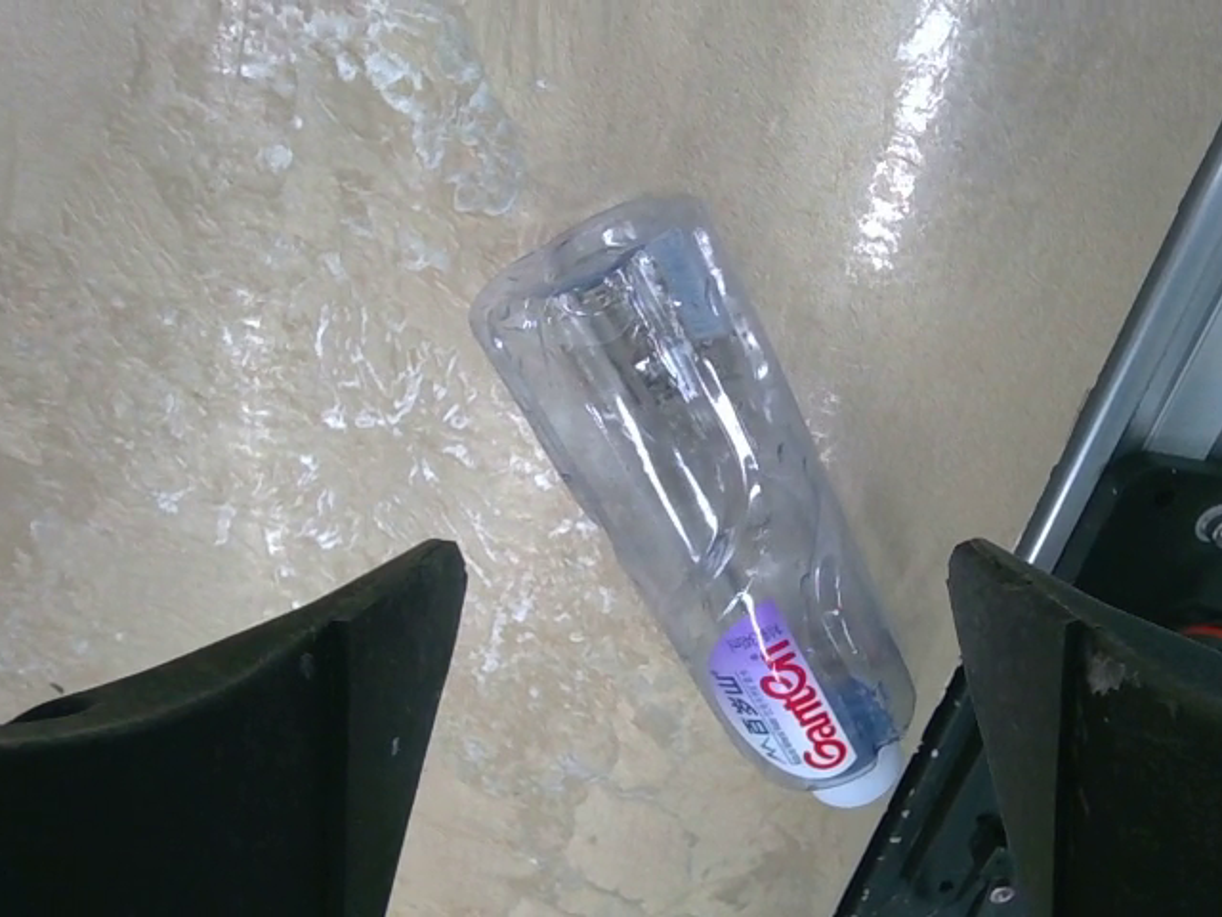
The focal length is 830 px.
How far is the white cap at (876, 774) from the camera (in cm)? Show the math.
Real span ≈ 2.5 cm
Opposite edges: (829, 805), (903, 758)
Span in the image = √((903 − 829)² + (805 − 758)²) = 88 px
Distance from the camera = focal length × real span ÷ span in the image = 830 × 2.5 ÷ 88 = 23.6 cm
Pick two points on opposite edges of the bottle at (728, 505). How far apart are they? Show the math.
Real span ≈ 17.1 cm
Opposite edges: (565, 232), (894, 781)
Span in the image = √((894 − 565)² + (781 − 232)²) = 640 px
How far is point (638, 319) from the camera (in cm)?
17.5
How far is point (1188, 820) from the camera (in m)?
0.076
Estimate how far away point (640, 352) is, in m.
0.177
